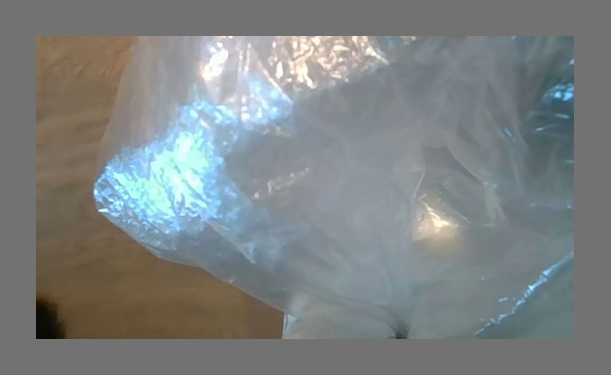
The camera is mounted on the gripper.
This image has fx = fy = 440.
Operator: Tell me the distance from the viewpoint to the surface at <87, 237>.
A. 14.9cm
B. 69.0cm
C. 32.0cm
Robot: B
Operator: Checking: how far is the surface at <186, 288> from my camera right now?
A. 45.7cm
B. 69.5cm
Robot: B
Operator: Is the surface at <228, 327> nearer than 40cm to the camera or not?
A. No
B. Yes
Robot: A
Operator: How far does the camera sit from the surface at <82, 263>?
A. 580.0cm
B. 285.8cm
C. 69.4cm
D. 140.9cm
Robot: C
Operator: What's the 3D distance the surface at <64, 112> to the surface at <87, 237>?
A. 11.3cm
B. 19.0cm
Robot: B
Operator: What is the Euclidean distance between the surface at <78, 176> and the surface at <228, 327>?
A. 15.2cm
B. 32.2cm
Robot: B
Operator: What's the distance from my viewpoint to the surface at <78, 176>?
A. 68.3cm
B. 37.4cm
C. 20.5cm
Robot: A
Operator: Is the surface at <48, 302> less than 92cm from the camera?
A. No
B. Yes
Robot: B
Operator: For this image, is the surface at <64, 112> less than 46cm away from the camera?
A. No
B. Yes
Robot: A
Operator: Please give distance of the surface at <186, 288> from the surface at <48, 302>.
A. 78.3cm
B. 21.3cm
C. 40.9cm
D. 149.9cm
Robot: B
